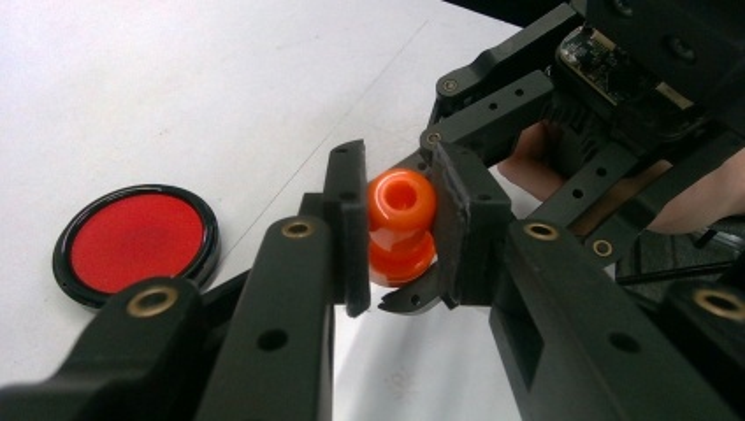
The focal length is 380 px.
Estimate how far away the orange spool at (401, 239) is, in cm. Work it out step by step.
Actual size ~ 3.4 cm
Edges: (401, 169), (401, 285)
Size in pixels = 285 - 169 = 116 px
Depth = focal length * actual size / size in pixels = 380 * 3.4 / 116 = 11.1 cm
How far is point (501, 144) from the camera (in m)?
0.153
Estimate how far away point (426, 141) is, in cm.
13.6
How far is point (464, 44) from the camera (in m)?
0.371
